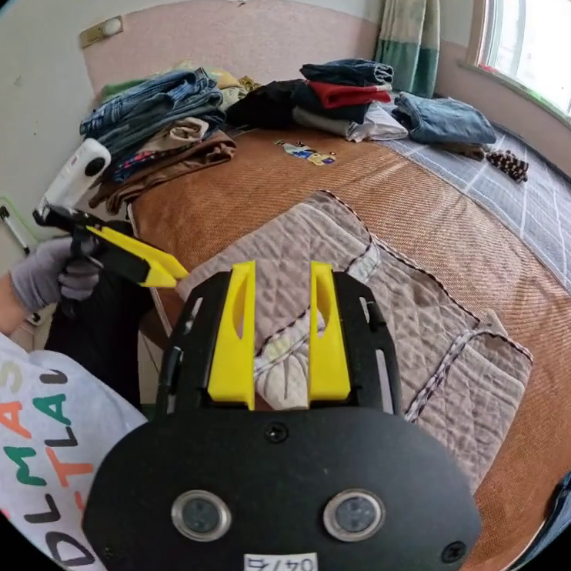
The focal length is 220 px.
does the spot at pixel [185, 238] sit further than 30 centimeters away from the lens Yes.
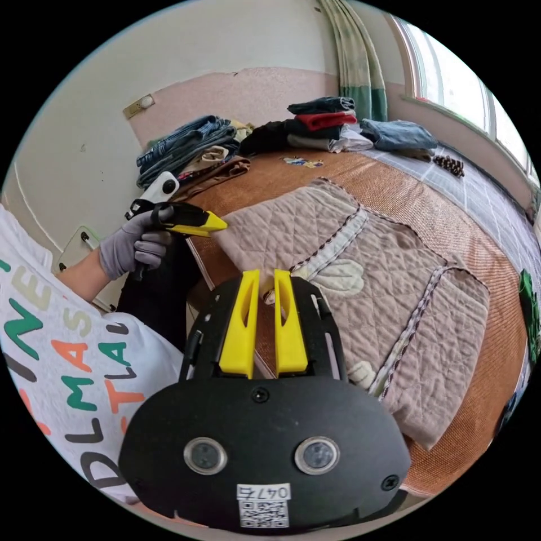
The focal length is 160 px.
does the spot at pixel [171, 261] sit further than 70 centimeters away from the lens No.
